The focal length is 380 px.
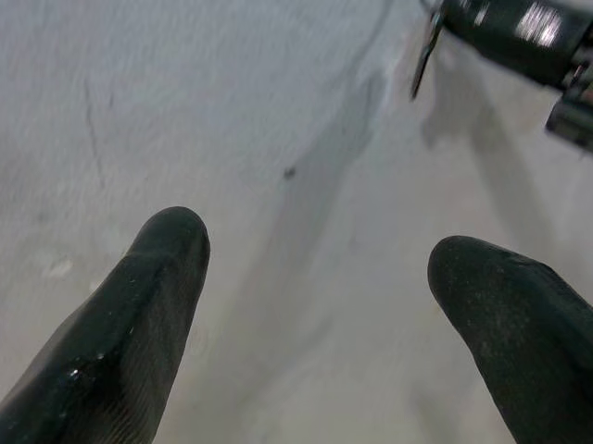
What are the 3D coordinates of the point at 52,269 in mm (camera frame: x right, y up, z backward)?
(-142, -28, -216)

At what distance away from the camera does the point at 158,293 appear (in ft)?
0.22

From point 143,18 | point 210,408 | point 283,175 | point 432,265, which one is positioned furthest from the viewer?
point 210,408

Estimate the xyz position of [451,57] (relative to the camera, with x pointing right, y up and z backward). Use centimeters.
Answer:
(9.0, 9.6, -22.0)

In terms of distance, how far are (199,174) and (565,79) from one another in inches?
7.18

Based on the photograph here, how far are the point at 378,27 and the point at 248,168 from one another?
105 millimetres

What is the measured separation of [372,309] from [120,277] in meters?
0.28

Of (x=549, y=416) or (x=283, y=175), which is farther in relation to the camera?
(x=283, y=175)

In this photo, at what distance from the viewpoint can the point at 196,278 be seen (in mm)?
91

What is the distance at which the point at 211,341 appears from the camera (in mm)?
285

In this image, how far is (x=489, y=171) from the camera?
28.0cm

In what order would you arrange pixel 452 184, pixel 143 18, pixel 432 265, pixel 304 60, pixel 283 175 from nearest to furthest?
pixel 432 265 < pixel 143 18 < pixel 304 60 < pixel 283 175 < pixel 452 184

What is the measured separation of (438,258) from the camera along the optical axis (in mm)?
100

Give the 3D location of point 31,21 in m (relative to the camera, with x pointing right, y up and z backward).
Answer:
(-0.111, 0.083, -0.156)

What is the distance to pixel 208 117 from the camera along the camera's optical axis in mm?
198

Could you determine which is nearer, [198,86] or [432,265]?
[432,265]

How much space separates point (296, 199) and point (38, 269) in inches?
6.11

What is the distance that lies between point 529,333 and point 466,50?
0.20 m

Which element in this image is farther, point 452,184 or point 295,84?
point 452,184

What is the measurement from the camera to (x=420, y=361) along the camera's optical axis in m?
0.39

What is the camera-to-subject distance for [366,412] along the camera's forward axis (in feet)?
1.36

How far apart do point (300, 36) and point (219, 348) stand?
22.6 cm

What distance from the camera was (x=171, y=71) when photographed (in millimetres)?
181
